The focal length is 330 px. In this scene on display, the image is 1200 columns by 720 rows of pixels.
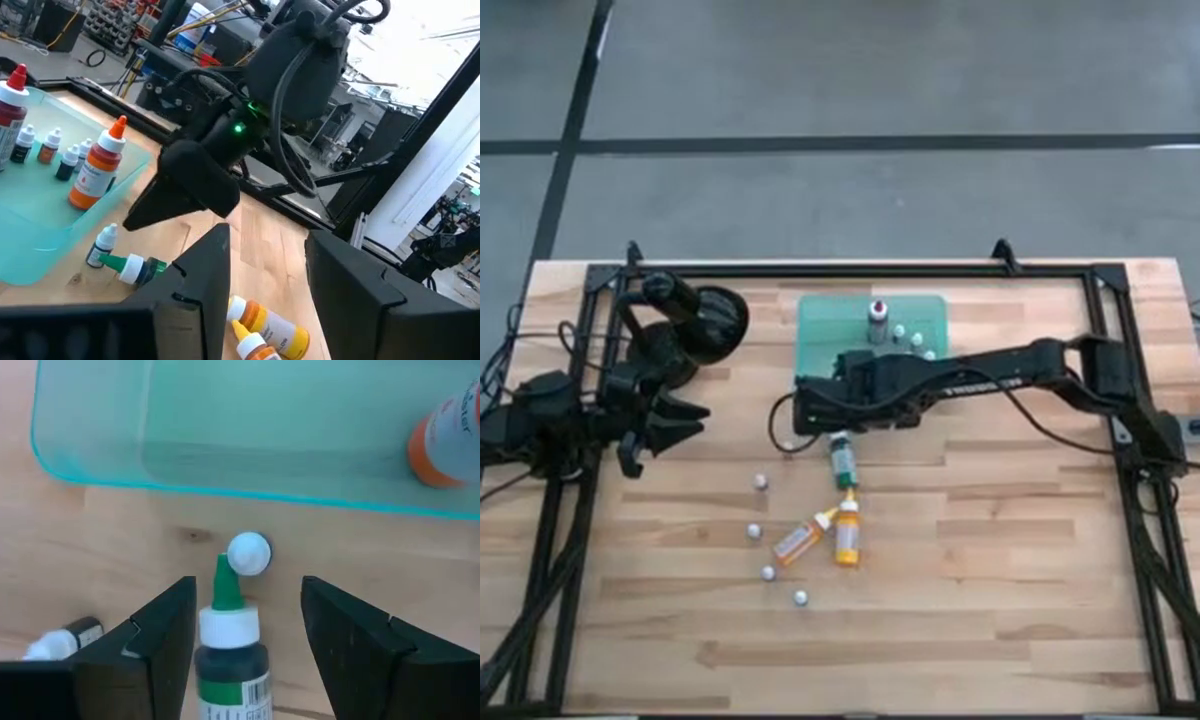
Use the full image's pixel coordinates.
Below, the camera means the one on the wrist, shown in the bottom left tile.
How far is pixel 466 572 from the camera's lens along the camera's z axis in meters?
0.152

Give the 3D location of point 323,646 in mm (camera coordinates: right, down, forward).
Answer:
(24, 31, 94)

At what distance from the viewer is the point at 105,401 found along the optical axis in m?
0.177

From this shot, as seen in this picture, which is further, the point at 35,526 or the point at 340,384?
the point at 35,526

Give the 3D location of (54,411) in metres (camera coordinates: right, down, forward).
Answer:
(-0.107, -0.074, 0.182)

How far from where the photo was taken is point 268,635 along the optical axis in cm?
16.7

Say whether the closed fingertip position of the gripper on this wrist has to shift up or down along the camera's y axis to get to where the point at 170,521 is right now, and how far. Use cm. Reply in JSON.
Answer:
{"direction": "up", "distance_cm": 2.8}

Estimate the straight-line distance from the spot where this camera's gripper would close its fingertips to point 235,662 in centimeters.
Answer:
4.5

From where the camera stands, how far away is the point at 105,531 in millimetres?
180

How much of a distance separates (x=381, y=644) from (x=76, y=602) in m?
0.170

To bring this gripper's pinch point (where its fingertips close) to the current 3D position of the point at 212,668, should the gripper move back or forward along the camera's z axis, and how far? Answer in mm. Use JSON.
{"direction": "forward", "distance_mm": 29}

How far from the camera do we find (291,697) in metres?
0.166

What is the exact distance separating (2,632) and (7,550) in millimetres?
51

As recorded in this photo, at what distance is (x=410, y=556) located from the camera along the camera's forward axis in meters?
0.156

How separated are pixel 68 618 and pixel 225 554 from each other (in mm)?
107

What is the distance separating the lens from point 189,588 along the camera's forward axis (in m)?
0.095

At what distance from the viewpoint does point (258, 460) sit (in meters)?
0.166

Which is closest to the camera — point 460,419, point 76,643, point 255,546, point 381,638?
point 381,638

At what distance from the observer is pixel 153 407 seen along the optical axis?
17.3cm

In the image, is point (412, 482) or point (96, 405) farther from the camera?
point (96, 405)

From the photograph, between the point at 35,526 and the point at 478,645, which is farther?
the point at 35,526

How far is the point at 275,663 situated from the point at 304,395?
0.135m

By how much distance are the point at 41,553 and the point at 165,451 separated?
9.6 cm

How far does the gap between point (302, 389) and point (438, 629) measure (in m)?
0.131

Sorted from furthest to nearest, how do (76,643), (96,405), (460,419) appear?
1. (96,405)
2. (76,643)
3. (460,419)

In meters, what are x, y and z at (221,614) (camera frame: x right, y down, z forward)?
(-0.008, 0.032, 0.141)

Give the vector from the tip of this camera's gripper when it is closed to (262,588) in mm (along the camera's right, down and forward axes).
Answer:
(5, 6, 57)
